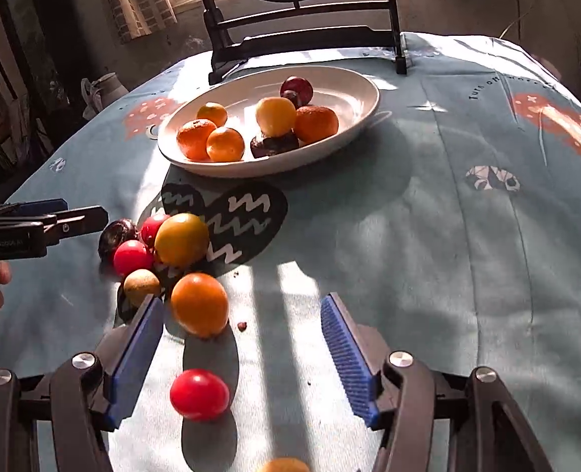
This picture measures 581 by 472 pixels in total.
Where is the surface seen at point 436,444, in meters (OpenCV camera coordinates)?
(0.074, 0.099, 0.112)

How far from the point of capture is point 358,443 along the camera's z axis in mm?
123

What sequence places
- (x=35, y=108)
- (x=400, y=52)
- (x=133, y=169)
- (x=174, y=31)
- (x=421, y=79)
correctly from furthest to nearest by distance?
(x=35, y=108) > (x=174, y=31) > (x=400, y=52) > (x=421, y=79) > (x=133, y=169)

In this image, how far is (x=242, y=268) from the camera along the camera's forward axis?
0.22 m

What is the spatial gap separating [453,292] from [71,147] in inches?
23.75

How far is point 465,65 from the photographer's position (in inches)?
15.34

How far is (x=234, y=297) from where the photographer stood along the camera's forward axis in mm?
201

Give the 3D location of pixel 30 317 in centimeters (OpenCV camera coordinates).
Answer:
(-23.6, 8.2, 20.6)

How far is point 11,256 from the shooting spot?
12.2 centimetres

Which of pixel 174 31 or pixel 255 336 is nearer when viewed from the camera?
pixel 255 336

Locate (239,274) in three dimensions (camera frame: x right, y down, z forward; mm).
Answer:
(-35, 27, 214)

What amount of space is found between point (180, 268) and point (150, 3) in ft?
4.22

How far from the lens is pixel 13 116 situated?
51.43 inches

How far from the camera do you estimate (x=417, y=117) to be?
12.15 inches

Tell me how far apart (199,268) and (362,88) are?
0.27m

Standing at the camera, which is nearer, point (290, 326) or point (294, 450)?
point (294, 450)

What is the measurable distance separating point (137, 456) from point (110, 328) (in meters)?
0.10

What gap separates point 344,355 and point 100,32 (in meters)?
1.78

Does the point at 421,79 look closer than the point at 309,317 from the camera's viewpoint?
No

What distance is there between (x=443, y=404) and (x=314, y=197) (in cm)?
19.9

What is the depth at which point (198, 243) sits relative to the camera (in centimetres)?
21.3

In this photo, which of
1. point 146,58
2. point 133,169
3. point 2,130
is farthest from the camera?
point 2,130

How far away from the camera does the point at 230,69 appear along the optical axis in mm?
565
